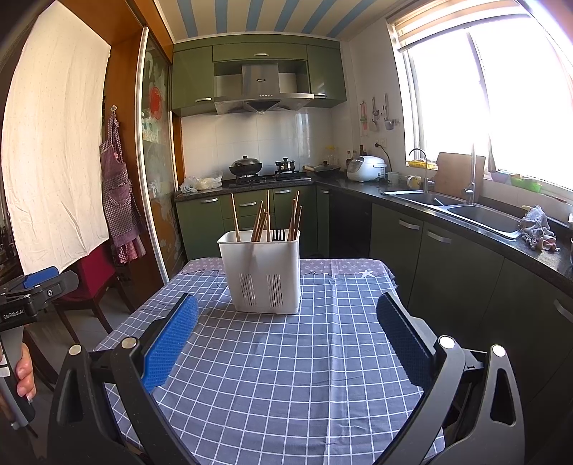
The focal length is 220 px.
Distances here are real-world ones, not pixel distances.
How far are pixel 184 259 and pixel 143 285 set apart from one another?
0.548 m

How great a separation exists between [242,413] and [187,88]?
223.1cm

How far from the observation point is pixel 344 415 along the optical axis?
0.659ft

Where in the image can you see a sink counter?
(466, 215)

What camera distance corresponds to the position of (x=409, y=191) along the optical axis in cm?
117.9

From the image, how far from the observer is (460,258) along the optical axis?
588 mm

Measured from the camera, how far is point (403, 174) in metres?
1.520

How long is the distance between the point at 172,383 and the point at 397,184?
176.6 centimetres

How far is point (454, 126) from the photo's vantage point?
0.990 metres

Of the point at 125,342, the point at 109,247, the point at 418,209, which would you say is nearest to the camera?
the point at 125,342

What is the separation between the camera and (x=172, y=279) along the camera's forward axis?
56.4cm

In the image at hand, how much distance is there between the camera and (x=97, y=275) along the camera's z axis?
3.308 ft

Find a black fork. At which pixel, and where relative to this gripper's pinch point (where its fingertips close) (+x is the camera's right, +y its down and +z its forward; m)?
[278,234], offset (-0.012, -0.039, 0.287)

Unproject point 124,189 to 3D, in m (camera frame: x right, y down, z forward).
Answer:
(-0.974, -0.287, 1.063)

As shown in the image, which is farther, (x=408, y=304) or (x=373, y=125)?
(x=373, y=125)

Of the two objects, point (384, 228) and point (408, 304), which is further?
point (384, 228)

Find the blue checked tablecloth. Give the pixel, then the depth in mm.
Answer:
(287,376), 274 mm

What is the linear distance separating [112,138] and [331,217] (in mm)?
1707

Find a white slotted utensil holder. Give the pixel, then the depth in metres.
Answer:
[263,271], 0.380 metres

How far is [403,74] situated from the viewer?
1.210 metres

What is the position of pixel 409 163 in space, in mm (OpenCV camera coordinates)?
(929, -540, 1391)
